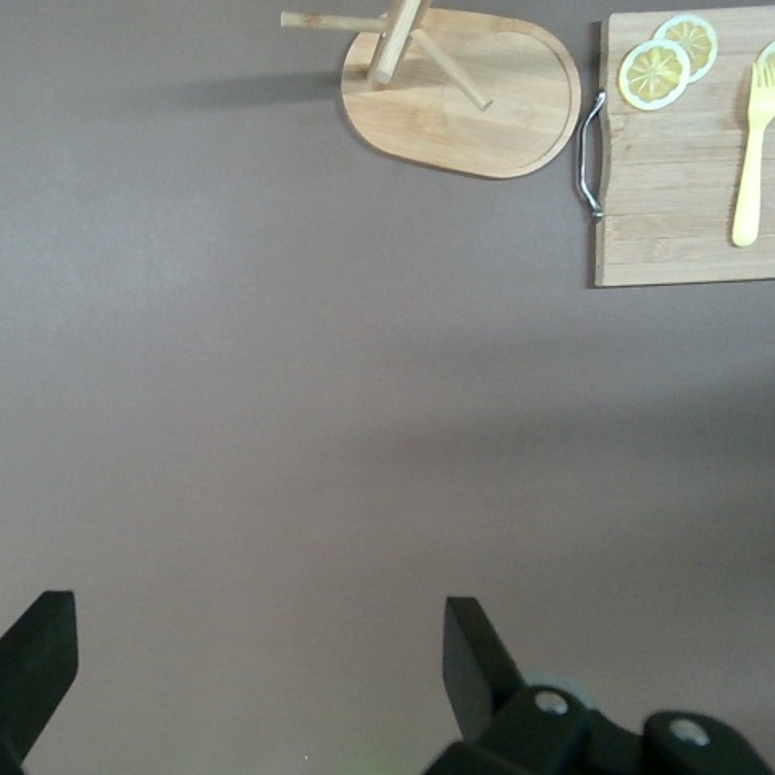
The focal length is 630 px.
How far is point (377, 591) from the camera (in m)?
0.648
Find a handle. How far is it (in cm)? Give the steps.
Position in the image: (749, 197)
Edge pixels: (743, 245), (760, 130)
Size in the image = √((760 - 743)² + (245 - 130)²) = 116 px
True size ≈ 10.2 cm
Depth = focal length × true size / size in the image = 630 × 10.2 / 116 = 55.4 cm
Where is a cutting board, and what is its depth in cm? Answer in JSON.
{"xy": [670, 176], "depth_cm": 57.2}
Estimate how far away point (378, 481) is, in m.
0.630
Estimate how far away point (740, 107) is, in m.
0.564
